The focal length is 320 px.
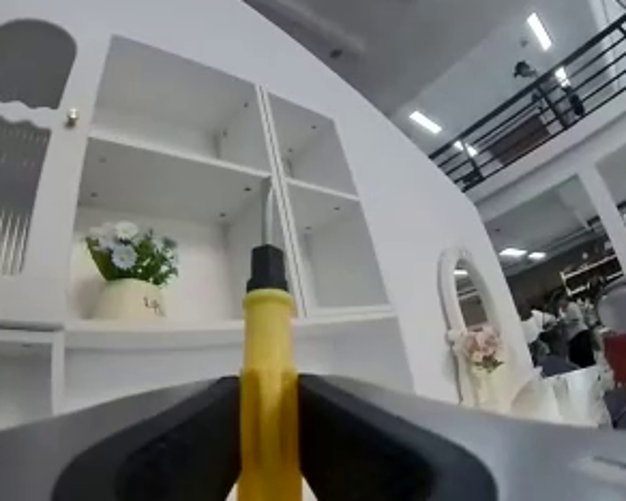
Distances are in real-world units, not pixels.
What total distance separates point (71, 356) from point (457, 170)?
5209 mm

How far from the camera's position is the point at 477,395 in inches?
51.09

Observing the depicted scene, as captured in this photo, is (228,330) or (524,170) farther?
(524,170)

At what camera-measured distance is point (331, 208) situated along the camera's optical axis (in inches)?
34.93

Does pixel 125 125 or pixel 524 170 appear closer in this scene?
pixel 125 125

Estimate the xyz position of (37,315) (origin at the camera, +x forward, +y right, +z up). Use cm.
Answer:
(30.1, -32.2, -8.6)

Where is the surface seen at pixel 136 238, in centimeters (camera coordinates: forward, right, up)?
(44.9, -27.0, 1.5)

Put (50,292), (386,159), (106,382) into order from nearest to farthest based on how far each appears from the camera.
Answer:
(50,292)
(106,382)
(386,159)

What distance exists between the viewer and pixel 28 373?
0.425 m

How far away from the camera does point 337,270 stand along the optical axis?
0.923 metres

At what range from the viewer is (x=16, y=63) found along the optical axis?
360 millimetres

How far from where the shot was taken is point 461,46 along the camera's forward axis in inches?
178.79

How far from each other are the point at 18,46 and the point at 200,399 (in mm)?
699

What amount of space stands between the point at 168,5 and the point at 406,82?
5.212 metres

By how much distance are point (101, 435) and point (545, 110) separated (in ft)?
16.723

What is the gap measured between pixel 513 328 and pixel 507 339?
273 mm

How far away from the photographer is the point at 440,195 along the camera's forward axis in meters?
2.079

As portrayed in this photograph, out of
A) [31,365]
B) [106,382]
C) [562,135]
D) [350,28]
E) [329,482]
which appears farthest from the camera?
[350,28]

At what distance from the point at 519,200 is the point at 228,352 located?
4.374 metres

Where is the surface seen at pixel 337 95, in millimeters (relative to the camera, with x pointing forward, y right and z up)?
(1689, 153, 866)

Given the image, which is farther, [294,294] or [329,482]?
[294,294]

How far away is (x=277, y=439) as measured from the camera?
0.339ft

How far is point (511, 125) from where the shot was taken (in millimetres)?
4149
